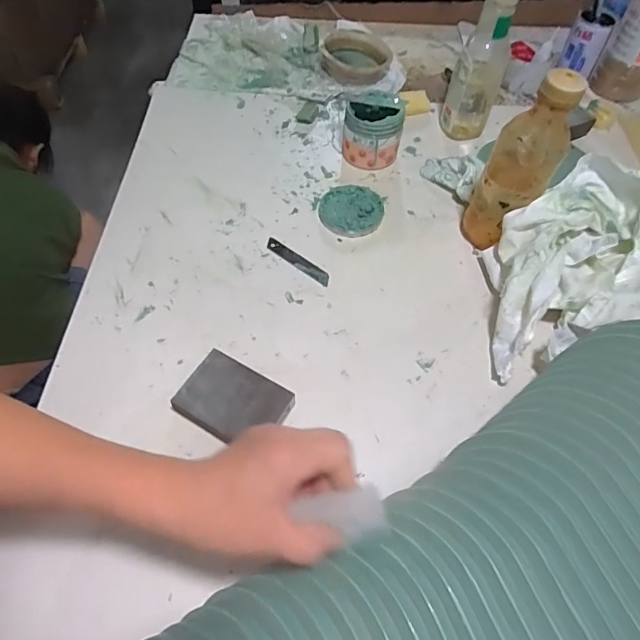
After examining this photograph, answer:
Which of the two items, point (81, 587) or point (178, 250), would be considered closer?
point (81, 587)

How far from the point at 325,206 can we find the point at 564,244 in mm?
292

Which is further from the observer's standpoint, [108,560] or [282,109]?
[282,109]

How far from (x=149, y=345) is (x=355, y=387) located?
225mm

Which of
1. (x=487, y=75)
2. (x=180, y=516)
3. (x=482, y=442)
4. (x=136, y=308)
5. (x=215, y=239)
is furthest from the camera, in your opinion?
(x=487, y=75)

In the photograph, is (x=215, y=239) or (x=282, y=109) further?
(x=282, y=109)

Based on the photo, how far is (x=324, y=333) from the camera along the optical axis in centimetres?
51.9

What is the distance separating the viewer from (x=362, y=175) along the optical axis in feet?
2.193

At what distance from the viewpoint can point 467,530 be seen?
0.309m

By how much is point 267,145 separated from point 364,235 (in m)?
0.227

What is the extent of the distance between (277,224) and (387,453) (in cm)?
32.2

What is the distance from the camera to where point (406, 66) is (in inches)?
34.27

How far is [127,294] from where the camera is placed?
21.09 inches

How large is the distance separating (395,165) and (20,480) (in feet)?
1.944

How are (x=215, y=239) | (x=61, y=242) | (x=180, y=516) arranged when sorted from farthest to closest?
(x=61, y=242), (x=215, y=239), (x=180, y=516)

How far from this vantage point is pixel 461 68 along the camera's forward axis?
0.646m

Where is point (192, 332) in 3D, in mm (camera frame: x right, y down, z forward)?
(-140, 14, 513)

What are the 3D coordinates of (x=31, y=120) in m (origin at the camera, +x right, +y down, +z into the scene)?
(-0.646, -0.446, 1.046)

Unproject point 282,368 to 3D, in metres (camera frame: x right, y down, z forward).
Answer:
(-0.040, 0.052, 0.496)

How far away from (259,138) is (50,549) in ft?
1.904

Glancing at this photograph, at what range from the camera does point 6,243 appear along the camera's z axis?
102.8 cm

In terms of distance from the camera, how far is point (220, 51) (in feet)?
2.769

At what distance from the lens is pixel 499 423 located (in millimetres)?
381
